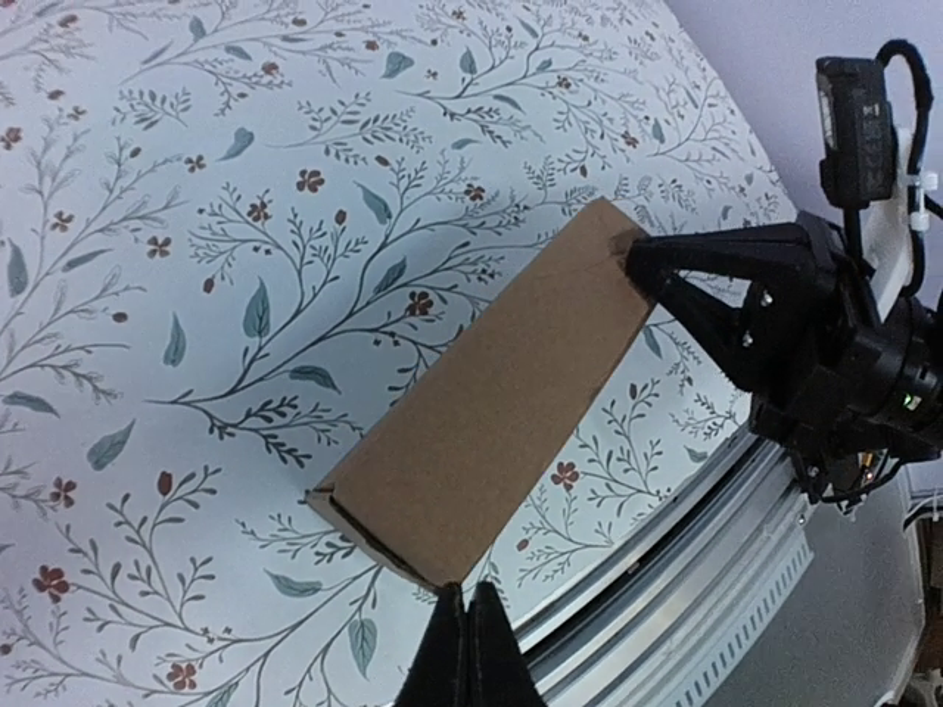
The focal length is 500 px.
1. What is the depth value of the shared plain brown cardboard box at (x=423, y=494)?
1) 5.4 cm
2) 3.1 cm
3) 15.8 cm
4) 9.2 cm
3) 15.8 cm
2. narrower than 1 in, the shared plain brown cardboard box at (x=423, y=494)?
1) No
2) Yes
1) No
